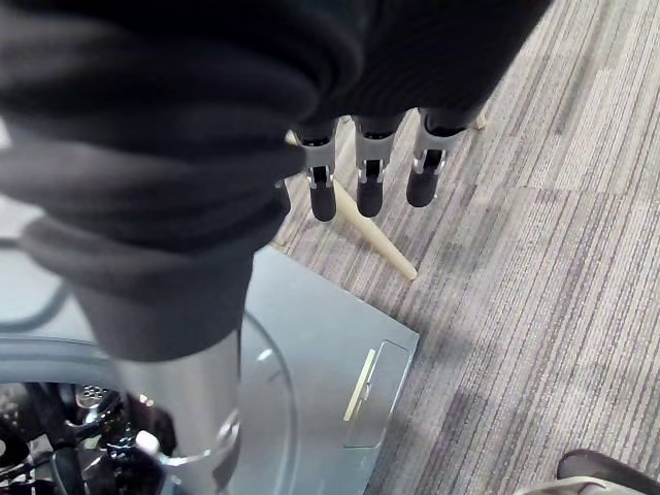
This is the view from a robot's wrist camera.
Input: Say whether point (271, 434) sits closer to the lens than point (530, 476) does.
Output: Yes.
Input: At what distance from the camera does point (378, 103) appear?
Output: Close to 7.3 centimetres.
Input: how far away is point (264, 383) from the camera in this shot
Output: Somewhere near 28.3 centimetres.
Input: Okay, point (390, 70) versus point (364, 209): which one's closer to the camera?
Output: point (390, 70)
